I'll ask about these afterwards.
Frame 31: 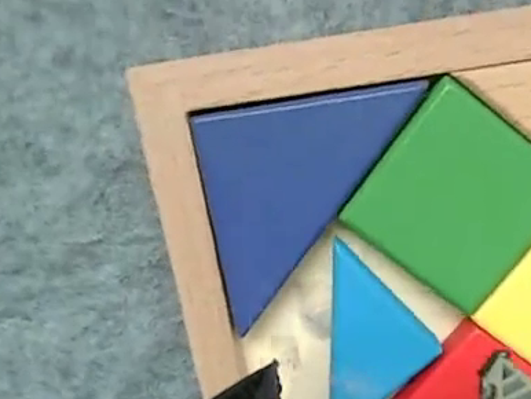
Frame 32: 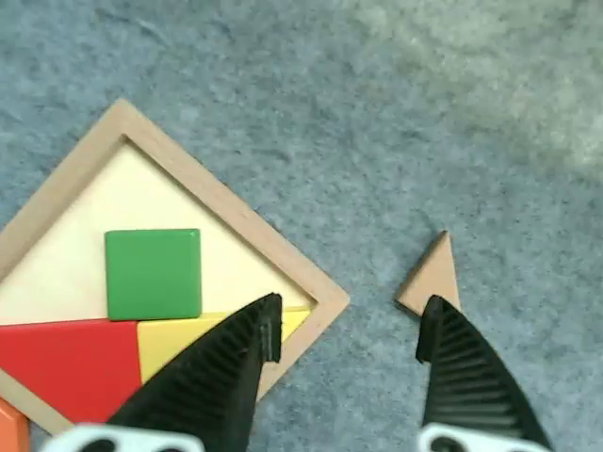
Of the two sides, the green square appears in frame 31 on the right.
